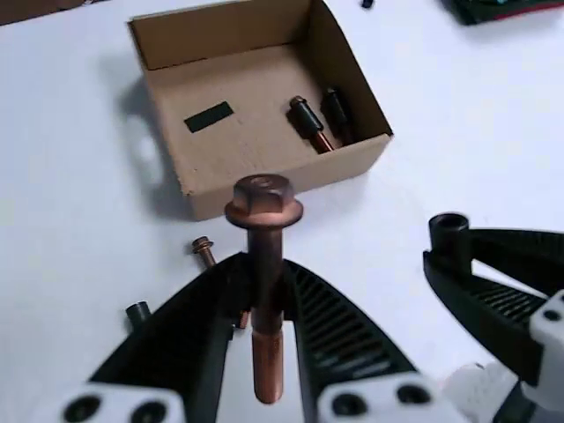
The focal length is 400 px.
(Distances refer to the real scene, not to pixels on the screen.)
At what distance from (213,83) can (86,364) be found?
0.303m

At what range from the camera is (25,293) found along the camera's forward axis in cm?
34.1

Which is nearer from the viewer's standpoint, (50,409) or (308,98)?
(50,409)

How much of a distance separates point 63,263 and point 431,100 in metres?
0.428

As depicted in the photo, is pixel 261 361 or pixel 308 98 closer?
pixel 261 361

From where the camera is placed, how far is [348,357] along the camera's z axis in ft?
0.290

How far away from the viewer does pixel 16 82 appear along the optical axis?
0.424 meters

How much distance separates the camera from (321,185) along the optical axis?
0.400 m

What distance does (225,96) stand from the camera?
43.8 centimetres

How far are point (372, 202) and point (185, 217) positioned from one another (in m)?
0.188

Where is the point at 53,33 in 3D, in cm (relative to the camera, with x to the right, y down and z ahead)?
(-26.1, -20.1, 45.2)

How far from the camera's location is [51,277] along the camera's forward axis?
34.8 cm

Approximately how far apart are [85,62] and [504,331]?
1.543 ft

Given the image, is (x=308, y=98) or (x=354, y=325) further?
(x=308, y=98)

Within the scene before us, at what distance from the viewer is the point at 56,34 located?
1.484 feet

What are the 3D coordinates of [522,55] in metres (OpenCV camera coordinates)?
(0.312, -0.203, 0.520)

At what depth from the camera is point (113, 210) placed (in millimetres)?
378

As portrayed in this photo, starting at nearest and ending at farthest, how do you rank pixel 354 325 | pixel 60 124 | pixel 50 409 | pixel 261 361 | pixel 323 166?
pixel 50 409
pixel 354 325
pixel 261 361
pixel 323 166
pixel 60 124

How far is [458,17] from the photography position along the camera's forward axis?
1.758ft

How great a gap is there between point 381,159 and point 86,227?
11.91 inches

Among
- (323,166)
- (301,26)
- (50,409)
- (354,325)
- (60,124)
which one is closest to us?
(50,409)

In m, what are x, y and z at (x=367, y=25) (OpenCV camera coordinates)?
(0.109, -0.238, 0.512)

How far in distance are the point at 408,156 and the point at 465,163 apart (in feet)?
0.213
